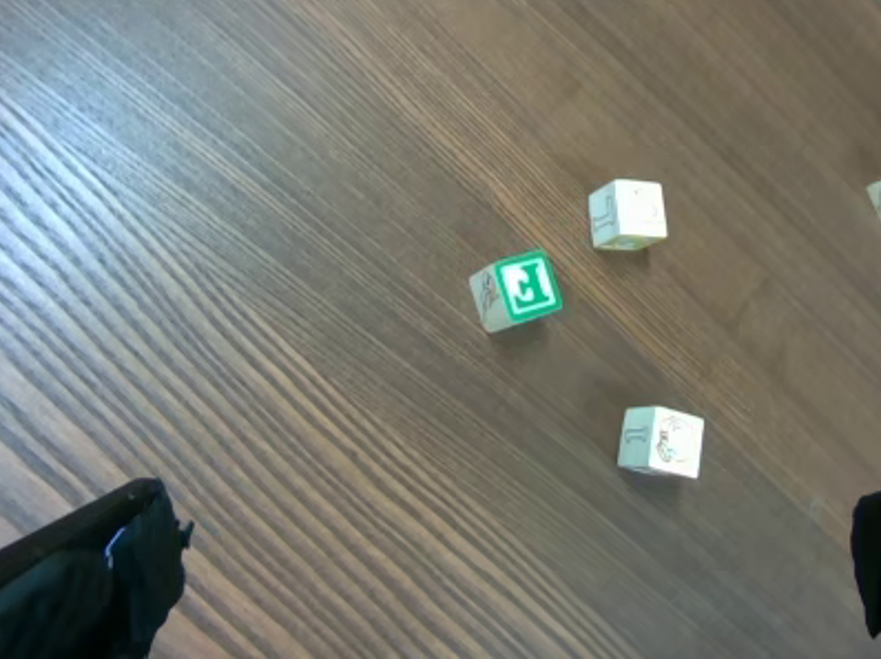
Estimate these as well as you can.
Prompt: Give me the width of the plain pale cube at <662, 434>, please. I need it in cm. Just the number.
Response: 3.8

